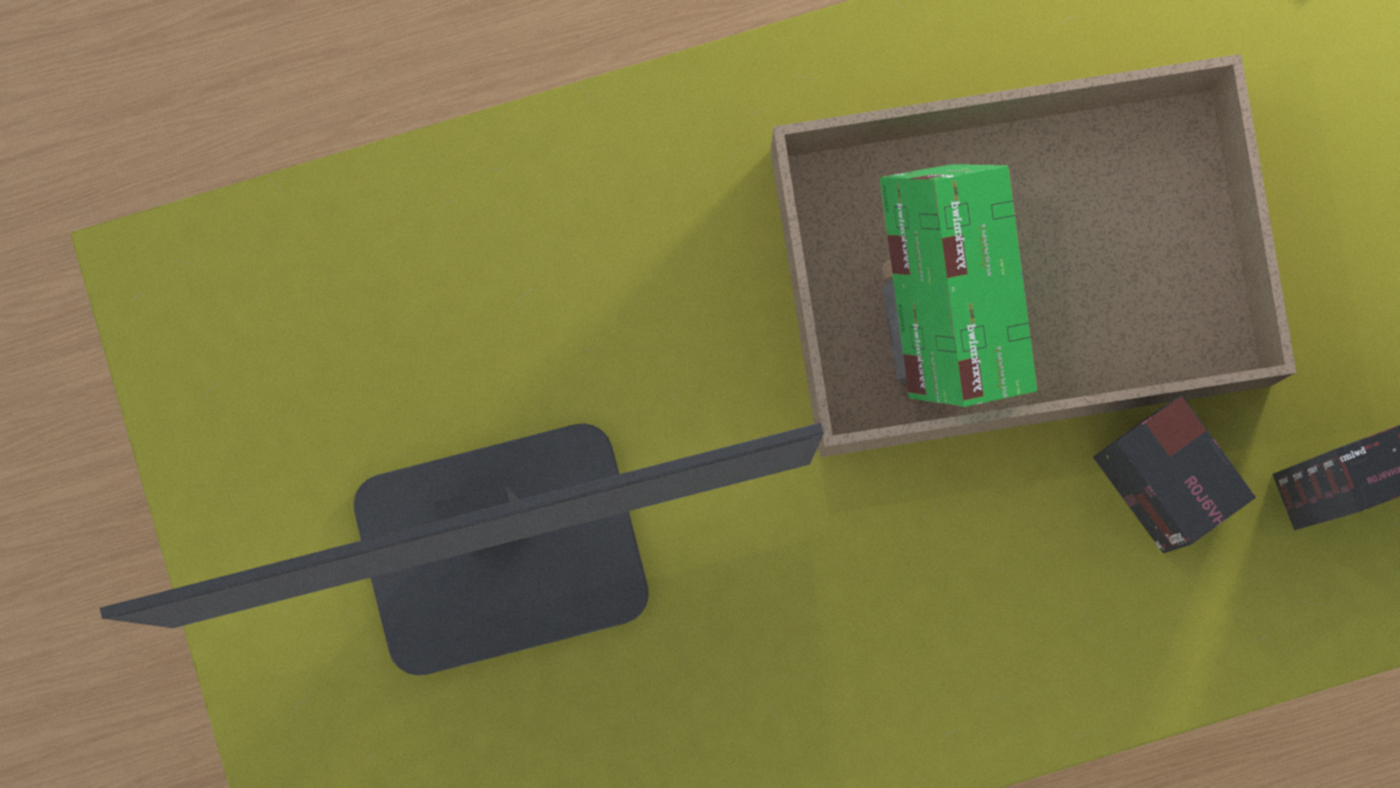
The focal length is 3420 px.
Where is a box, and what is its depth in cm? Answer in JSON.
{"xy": [958, 284], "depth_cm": 266.2}
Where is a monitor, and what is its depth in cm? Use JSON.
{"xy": [500, 578], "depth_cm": 281.5}
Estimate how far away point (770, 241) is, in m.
2.850
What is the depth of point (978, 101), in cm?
273.9
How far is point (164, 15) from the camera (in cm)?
354.2
